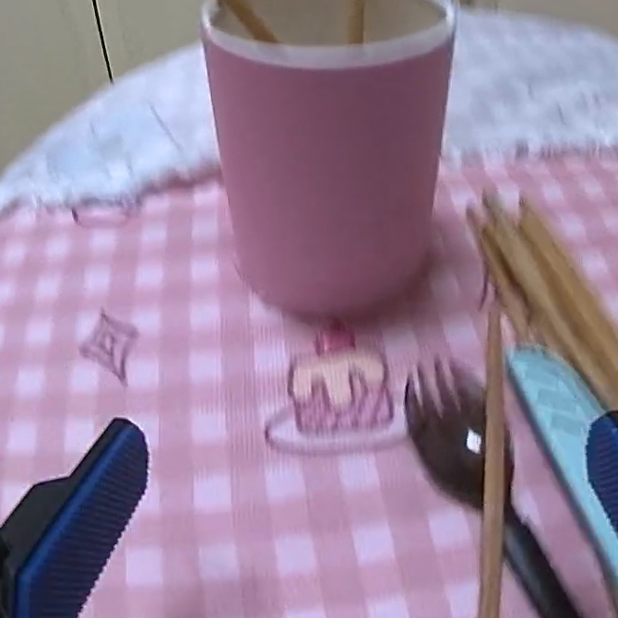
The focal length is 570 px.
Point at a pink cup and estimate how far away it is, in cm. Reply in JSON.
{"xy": [326, 128], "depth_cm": 15.5}
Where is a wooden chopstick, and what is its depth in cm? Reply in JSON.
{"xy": [495, 457], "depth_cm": 17.9}
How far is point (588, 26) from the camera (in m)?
0.724
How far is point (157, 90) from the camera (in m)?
0.328
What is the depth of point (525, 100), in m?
0.330
